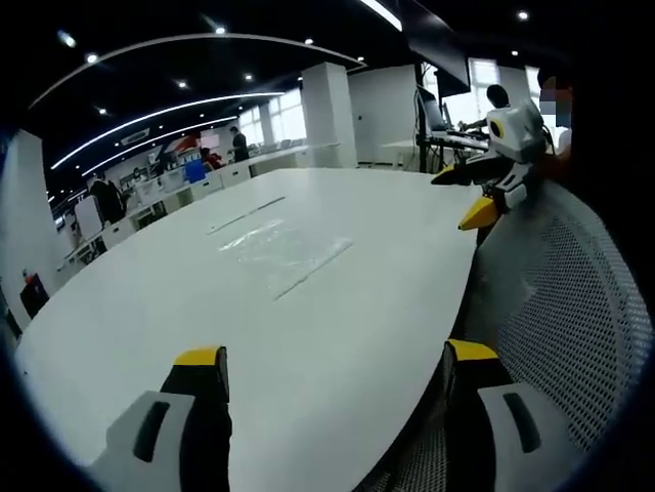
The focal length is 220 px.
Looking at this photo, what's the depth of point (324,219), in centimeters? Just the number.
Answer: 50.2
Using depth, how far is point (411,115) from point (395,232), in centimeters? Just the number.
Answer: 470.4
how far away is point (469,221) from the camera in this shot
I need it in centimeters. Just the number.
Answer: 20.5
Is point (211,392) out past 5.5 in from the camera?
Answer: No.
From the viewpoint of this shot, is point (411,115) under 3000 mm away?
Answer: No.
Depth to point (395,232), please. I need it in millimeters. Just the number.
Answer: 407
